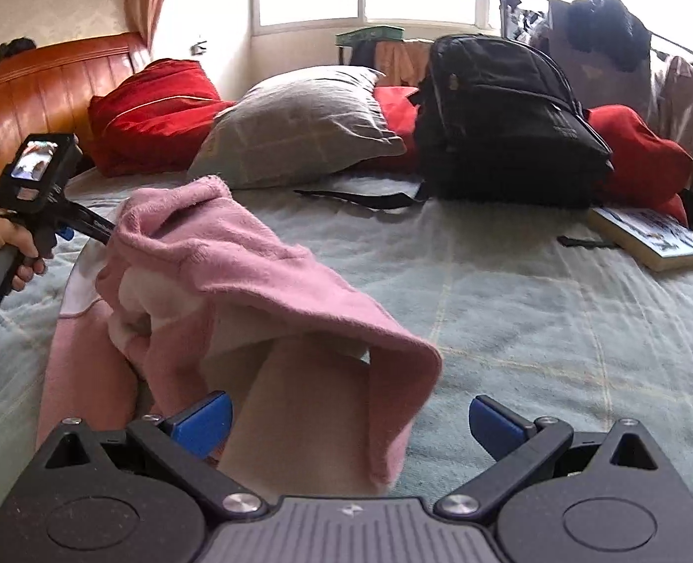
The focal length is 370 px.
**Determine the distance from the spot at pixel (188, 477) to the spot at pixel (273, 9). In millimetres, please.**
2917 millimetres

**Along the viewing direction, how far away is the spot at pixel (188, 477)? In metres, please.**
0.061 metres

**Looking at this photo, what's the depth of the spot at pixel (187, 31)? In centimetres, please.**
159.0 centimetres

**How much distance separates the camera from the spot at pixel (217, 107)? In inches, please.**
39.8 inches

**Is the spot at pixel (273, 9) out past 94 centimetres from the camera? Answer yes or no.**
yes

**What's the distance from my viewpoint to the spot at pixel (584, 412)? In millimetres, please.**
224 millimetres

